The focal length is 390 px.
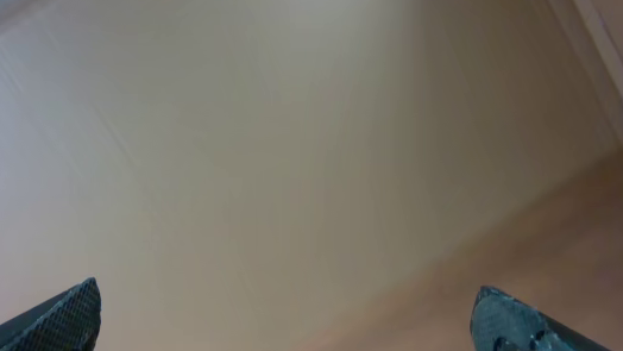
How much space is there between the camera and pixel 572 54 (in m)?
0.676

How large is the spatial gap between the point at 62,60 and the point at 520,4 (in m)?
0.768

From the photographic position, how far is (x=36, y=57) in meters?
0.599

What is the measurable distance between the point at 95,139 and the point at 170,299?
31.4 cm

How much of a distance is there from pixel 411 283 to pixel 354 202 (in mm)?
173

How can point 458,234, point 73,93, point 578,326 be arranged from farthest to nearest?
point 458,234 → point 73,93 → point 578,326

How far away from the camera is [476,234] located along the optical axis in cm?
71.7

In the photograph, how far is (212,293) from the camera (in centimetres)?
70.3

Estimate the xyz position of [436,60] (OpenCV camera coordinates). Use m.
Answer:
(0.211, -0.196, 0.659)

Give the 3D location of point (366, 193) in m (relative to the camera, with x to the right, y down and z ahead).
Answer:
(0.097, 0.031, 0.694)

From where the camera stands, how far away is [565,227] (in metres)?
0.607

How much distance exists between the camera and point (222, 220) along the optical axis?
26.69 inches

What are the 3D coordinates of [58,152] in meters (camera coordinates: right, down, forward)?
(-0.433, -0.038, 0.629)

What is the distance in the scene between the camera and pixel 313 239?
0.701m

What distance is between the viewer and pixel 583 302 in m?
0.476

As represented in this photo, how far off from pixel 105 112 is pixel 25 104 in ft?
0.442

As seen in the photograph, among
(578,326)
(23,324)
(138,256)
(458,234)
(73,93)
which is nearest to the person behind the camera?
(23,324)

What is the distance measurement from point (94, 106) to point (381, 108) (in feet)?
1.593

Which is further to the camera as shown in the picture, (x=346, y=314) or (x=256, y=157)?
(x=346, y=314)

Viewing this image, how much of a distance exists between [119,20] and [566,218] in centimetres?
77.7

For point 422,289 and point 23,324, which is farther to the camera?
point 422,289

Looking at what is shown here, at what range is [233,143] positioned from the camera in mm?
654

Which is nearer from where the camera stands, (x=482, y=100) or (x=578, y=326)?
(x=578, y=326)
